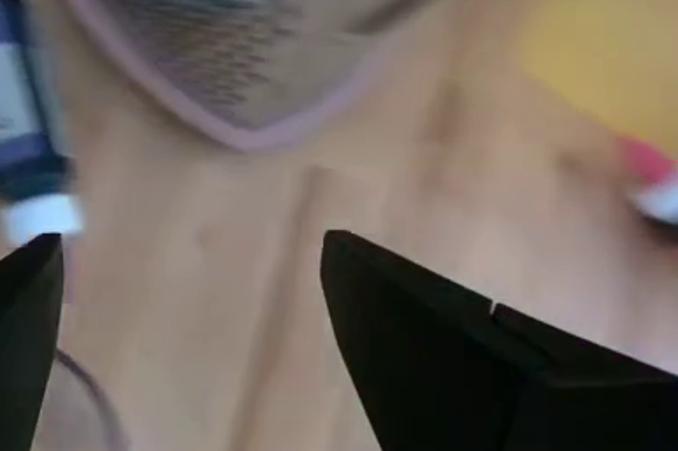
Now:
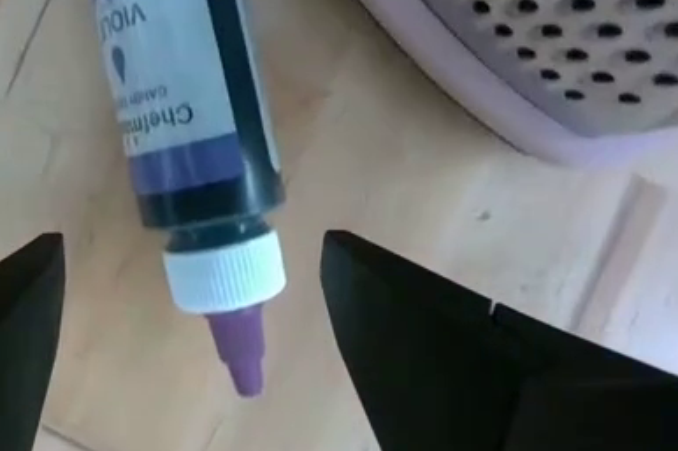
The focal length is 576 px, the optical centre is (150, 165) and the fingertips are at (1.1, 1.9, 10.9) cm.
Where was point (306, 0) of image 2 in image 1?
[91, 70]
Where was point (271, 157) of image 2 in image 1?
[59, 148]
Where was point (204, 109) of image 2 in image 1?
[16, 119]
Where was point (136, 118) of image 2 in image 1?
out of view
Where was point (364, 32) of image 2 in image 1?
[126, 87]
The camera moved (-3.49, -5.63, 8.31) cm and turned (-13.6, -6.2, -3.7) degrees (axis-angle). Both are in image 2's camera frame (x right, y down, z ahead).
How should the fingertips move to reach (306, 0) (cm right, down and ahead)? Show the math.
In image 1: (91, 70)
Lens distortion: small
Corrected for the turn = (91, 70) rotated by (13.6, 6.2, 3.7) degrees = (163, -80)
Disparity in x = 163 - 306 = -143 px
Pixels from centre = 163 - 150 = 13 px
Depth = (focal length * move right - pixels from centre * move ahead) / disparity = (576 * (-3.49) - 13 * 8.31) / (-143) = (-2010.24 - 108.03) / (-143) = -2118.27 / (-143) = 14.8 cm
Right of the camera = (x - centre x) * depth / focal length = (306 - 150) * 14.8 / 576 = 4.0 cm
Down from the camera = (y - centre y) * depth / focal length = (0 - 165) * 14.8 / 576 = -4.2 cm
From the fingertips = (right, down, depth) - fingertips = (4.0, -4.2, 14.8) - (1.1, 1.9, 10.9) = (2.9, -6.1, 3.9) cm
Is that point where the fingertips would close? no
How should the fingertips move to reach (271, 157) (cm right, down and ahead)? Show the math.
In image 1: (59, 148)
Lens distortion: small
Corrected for the turn = (59, 148) rotated by (13.6, 6.2, 3.7) degrees = (126, 4)
Disparity in y = 4 - 157 = -153 px
Pixels from centre = 4 - 165 = -161 px
Depth = (focal length * move down - pixels from centre * move ahead) / disparity = (576 * (-5.63) - (-161) * 8.31) / (-153) = (-3242.88 - (-1337.91)) / (-153) = -1904.97 / (-153) = 12.5 cm
Right of the camera = (x - centre x) * depth / focal length = (271 - 150) * 12.5 / 576 = 2.6 cm
Down from the camera = (y - centre y) * depth / focal length = (157 - 165) * 12.5 / 576 = -0.2 cm
From the fingertips = (right, down, depth) - fingertips = (2.6, -0.2, 12.5) - (1.1, 1.9, 10.9) = (1.5, -2.1, 1.6) cm
Is that point where the fingertips would close? no
